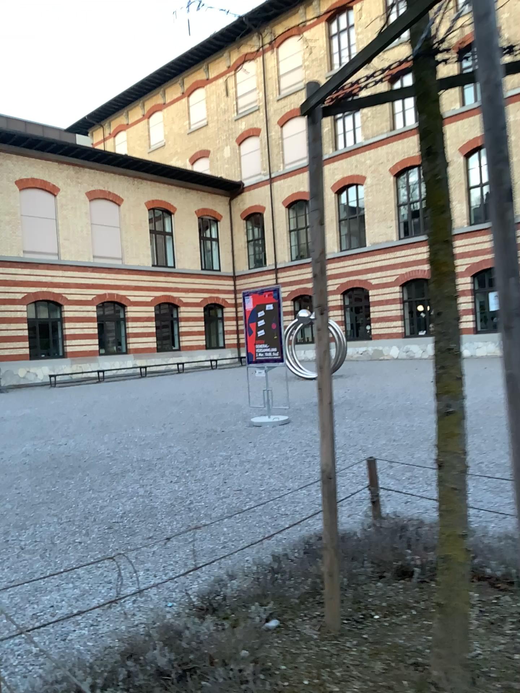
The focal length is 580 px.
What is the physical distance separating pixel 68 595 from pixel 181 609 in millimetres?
1036

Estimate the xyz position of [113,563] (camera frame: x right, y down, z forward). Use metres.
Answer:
(-1.03, 1.59, 4.08)

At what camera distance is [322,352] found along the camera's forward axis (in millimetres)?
2553

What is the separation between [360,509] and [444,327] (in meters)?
2.43

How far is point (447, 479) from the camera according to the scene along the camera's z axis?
220cm

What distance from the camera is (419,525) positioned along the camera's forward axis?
3535 millimetres

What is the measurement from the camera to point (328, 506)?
2.74 m

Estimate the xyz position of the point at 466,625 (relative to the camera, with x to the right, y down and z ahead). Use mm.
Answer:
(815, 1128, 2268)

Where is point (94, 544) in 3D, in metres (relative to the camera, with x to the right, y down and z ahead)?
(-1.26, 1.58, 4.43)

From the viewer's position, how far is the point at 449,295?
2104 mm

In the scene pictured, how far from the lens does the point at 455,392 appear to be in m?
2.06

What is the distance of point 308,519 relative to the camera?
4199 millimetres

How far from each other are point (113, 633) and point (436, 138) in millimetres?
2667

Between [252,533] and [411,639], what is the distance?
2000mm

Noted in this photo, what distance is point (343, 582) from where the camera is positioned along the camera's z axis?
124 inches

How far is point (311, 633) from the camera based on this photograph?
2621 millimetres
